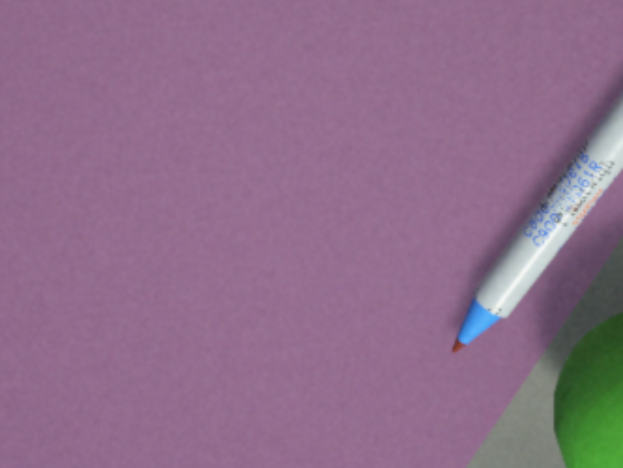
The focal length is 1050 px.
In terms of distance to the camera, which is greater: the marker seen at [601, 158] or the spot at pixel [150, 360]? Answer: spot at pixel [150, 360]
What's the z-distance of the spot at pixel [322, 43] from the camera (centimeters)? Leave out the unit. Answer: 29.5
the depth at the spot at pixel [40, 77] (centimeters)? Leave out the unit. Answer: 29.9
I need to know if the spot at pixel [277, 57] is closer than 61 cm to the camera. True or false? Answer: true
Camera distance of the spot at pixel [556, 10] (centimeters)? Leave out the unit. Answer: 29.1
